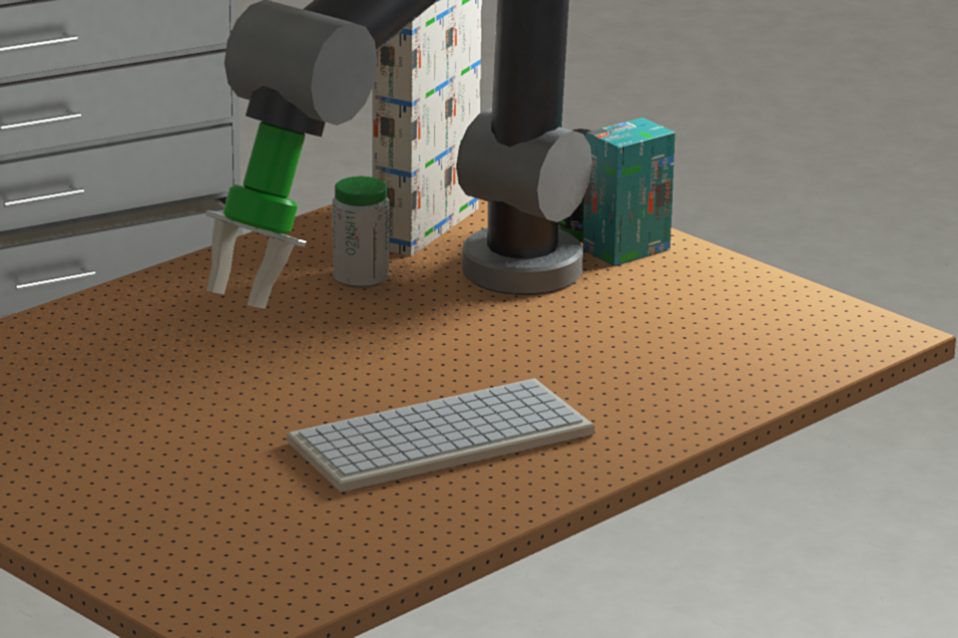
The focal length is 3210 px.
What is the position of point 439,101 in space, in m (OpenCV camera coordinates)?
(-0.047, -0.261, 3.848)

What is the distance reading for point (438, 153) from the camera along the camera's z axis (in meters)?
3.874

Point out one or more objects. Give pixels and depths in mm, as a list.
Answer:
- keyboard (439, 435): 3391 mm

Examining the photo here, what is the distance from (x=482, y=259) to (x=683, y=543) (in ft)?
5.040

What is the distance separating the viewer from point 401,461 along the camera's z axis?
3.332 metres

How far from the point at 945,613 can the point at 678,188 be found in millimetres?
1792

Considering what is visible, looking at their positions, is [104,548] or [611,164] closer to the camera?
[104,548]

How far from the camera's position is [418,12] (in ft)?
11.339

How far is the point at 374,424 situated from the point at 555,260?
452 millimetres

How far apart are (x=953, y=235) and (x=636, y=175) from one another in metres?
2.699

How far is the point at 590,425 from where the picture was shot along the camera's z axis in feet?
11.229

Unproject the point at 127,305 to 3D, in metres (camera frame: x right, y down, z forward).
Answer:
(-0.408, -0.016, 3.724)

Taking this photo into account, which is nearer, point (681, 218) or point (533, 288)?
point (533, 288)

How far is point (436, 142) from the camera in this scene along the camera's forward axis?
152.10 inches

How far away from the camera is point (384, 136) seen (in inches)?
150.38

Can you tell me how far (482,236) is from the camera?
383.5cm

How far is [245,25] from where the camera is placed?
11.008 feet

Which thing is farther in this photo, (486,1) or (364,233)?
(486,1)
